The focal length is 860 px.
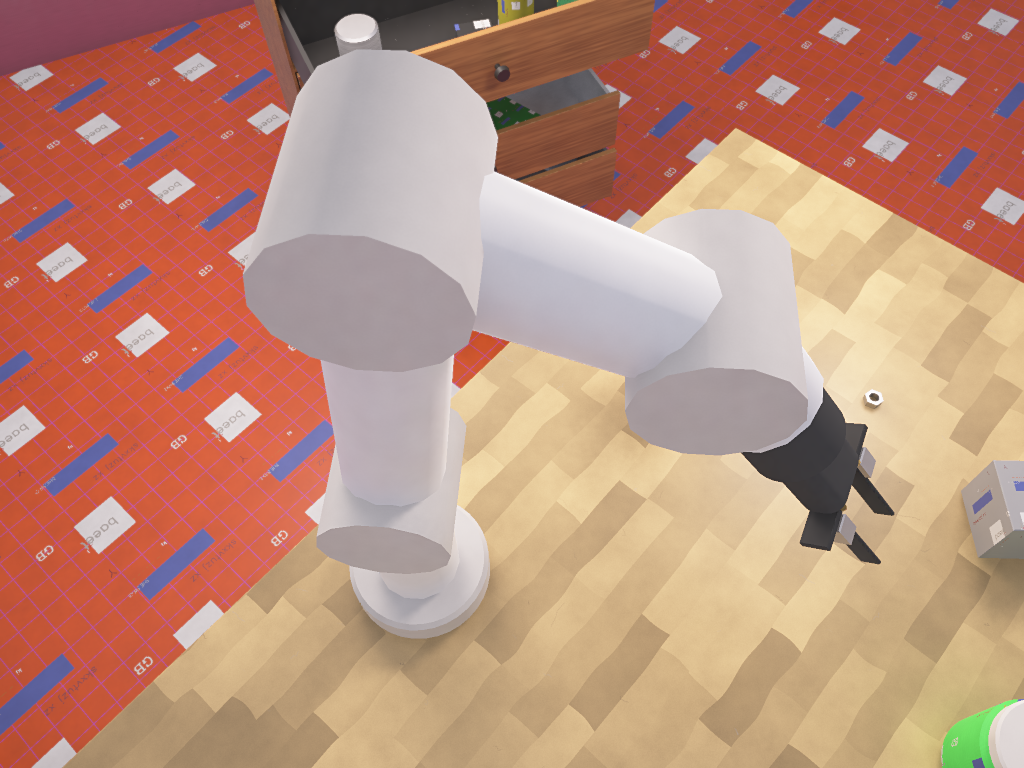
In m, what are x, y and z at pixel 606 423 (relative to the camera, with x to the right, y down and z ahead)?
(0.095, 0.040, 0.863)

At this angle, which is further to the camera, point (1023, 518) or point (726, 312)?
point (1023, 518)

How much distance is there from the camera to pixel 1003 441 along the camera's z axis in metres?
0.844

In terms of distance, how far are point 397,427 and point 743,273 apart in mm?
201

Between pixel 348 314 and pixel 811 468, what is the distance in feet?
1.014

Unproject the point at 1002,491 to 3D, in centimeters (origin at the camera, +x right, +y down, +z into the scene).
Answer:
(42.6, 9.3, 74.4)

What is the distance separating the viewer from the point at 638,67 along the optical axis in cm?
244.9

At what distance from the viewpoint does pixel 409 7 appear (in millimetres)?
1632

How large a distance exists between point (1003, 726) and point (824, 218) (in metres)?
0.580

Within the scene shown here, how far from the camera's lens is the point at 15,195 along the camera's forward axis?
2.236 m

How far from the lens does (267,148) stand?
2.308 metres

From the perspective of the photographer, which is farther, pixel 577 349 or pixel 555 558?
pixel 555 558

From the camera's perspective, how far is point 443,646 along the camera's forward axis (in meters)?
0.751

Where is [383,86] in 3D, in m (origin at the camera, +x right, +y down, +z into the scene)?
(-0.052, -0.121, 0.349)

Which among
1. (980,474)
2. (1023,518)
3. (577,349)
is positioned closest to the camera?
(577,349)

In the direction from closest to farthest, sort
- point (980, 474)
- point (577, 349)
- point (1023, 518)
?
1. point (577, 349)
2. point (1023, 518)
3. point (980, 474)

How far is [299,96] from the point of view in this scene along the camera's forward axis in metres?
0.379

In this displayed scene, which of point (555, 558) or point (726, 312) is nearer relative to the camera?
point (726, 312)

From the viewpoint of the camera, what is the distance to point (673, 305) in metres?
0.415

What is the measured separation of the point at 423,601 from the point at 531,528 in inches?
5.04

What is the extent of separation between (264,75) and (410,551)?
221.8 centimetres

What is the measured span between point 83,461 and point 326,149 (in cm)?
173.9

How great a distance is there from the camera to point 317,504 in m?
1.768
